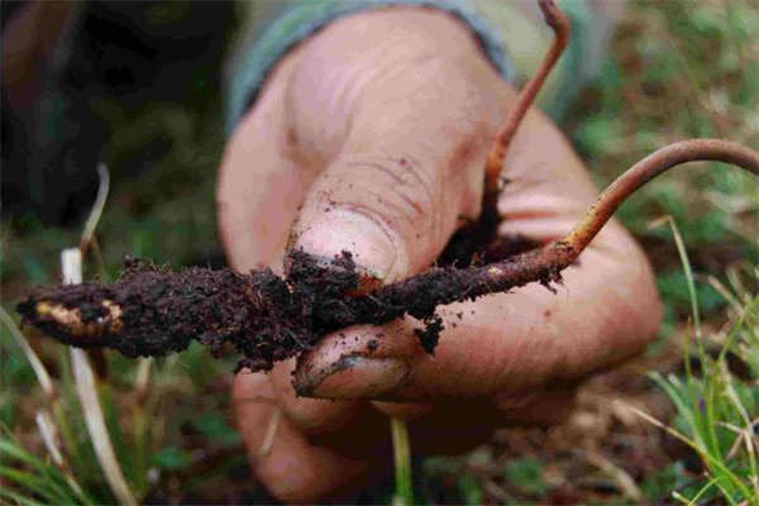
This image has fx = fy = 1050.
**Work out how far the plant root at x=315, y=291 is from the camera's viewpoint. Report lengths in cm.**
Approximately 16.2 centimetres.

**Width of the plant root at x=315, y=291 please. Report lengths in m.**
Looks like 0.014 metres.

